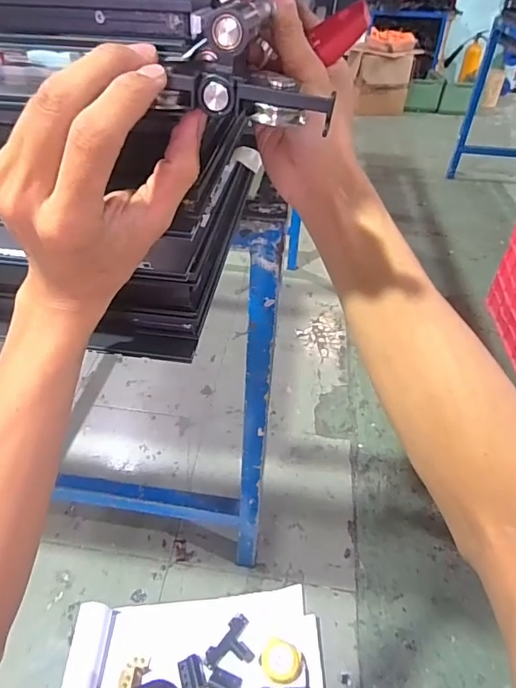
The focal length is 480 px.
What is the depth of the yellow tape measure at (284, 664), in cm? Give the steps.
Opposite edges: (281, 639), (281, 685)
Actual size ≈ 8.3 cm
Size in pixels = 685 - 639 = 46 px
Depth = focal length × actual size / size in pixels = 480 × 8.3 / 46 = 86.6 cm
